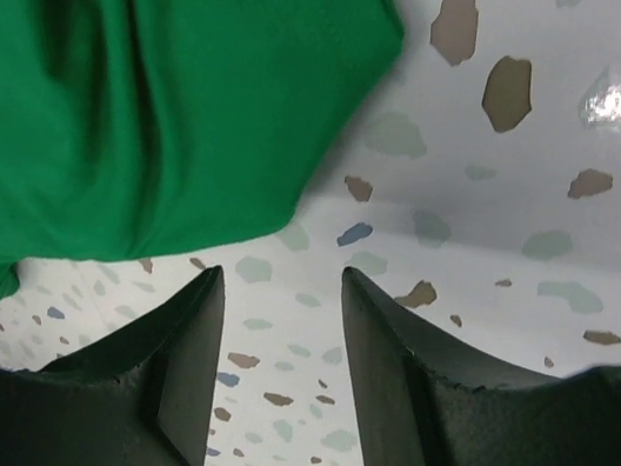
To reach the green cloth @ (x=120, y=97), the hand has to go left.
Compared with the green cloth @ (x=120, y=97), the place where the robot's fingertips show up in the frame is lower.
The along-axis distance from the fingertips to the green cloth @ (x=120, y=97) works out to 1.9 inches.
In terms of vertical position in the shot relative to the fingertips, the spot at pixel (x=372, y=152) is further up.
